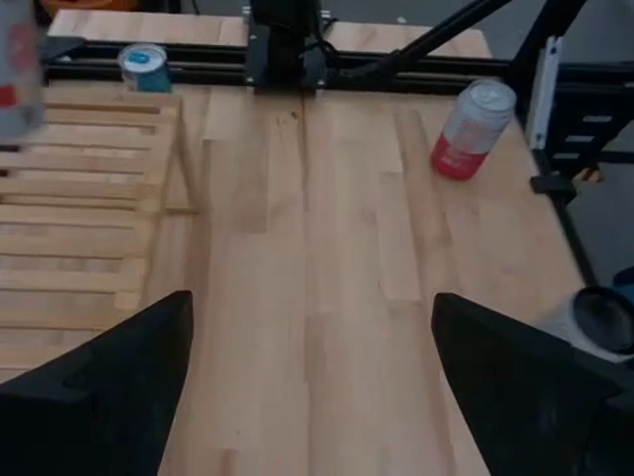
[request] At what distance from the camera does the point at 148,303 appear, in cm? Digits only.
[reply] 45.2
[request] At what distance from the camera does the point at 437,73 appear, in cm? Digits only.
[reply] 70.6
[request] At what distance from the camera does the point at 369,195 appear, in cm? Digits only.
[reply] 56.8
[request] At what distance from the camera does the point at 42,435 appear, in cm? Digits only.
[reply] 4.5
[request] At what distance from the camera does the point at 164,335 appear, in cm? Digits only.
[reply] 7.9
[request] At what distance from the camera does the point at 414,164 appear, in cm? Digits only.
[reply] 60.7
